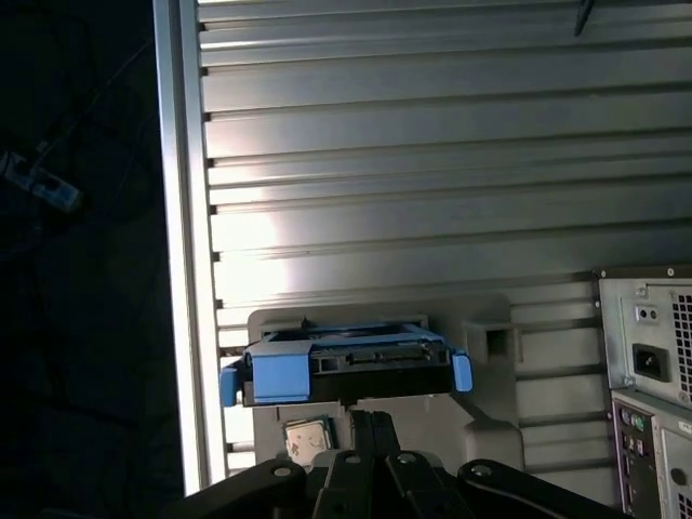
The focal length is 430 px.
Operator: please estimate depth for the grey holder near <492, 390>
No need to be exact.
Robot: about 35 cm
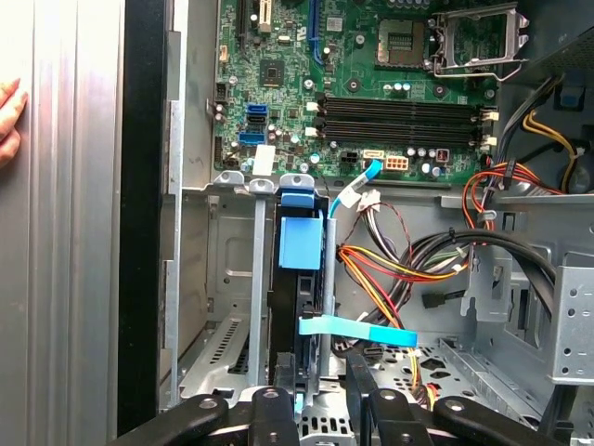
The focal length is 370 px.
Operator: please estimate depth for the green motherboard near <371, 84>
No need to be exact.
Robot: about 32 cm
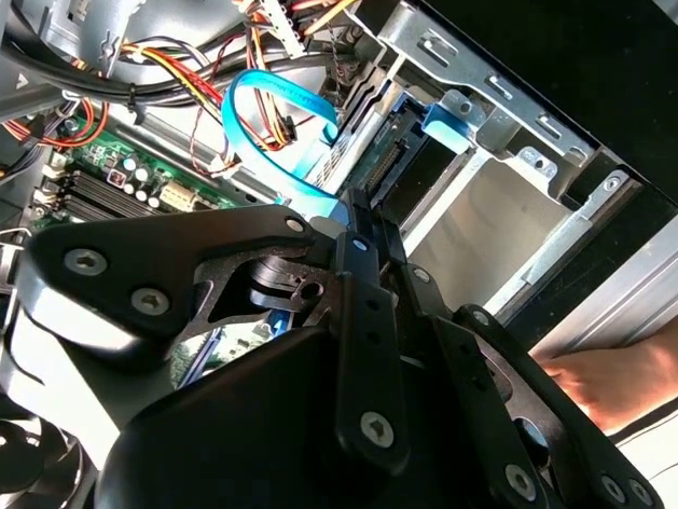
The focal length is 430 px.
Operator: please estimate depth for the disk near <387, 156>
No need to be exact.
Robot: about 16 cm
